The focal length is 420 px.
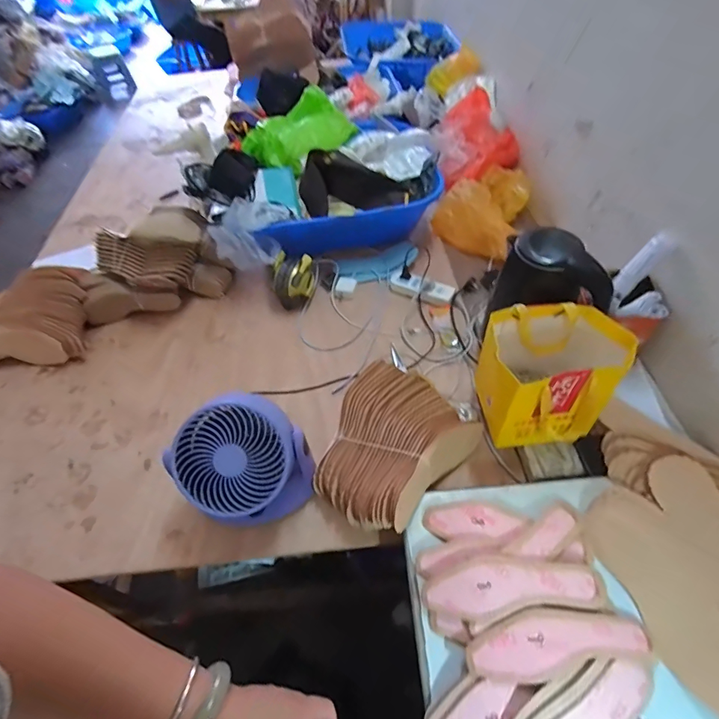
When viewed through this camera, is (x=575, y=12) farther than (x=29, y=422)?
Yes

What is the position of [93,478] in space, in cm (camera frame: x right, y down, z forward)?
(-51.8, 23.2, 81.0)

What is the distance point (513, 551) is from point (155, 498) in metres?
0.617

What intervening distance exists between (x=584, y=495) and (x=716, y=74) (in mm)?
679

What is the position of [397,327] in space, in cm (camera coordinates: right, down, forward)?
(9.0, -7.6, 99.5)

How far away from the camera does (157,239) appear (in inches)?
38.79

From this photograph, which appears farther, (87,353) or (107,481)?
(87,353)

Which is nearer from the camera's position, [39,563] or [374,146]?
[39,563]

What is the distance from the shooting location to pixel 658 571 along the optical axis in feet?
2.020

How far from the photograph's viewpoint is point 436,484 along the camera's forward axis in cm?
76.1

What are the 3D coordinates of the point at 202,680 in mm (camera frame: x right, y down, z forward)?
(-125, 255, 331)

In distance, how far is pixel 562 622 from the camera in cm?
55.6

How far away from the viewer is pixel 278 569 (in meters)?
1.235

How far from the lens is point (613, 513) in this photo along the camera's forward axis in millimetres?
659

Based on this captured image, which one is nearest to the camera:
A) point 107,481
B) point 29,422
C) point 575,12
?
point 107,481

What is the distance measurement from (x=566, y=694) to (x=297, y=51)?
6.837 ft

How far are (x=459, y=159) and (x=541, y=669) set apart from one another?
1290mm

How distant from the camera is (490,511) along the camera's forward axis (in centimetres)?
66.6

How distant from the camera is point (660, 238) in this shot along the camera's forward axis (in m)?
0.755

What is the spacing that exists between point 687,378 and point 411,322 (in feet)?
1.770

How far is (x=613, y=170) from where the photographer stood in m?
0.909

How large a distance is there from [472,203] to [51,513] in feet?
3.952

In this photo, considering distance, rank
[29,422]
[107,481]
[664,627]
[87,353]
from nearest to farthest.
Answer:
1. [664,627]
2. [107,481]
3. [29,422]
4. [87,353]
